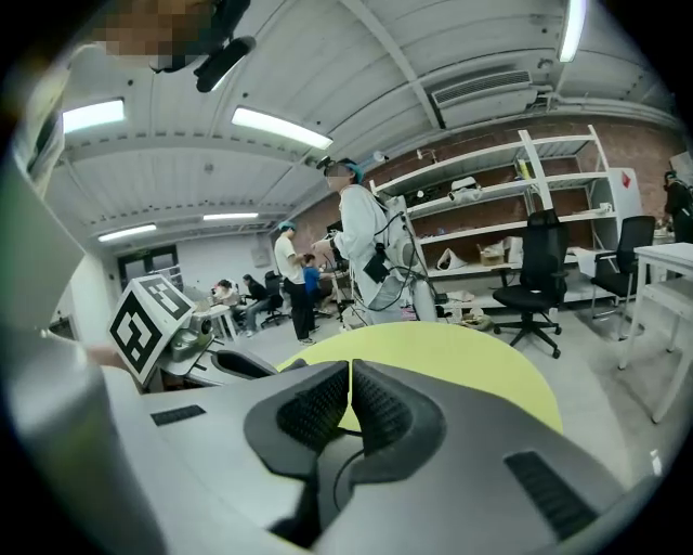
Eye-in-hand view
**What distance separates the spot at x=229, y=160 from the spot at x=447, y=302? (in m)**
3.899m.

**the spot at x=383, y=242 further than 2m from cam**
No.

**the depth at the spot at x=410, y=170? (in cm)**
238.0cm.

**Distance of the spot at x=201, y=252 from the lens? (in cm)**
400.2cm.

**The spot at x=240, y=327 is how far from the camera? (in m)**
3.393m.

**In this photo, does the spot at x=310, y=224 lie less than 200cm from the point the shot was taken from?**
No.

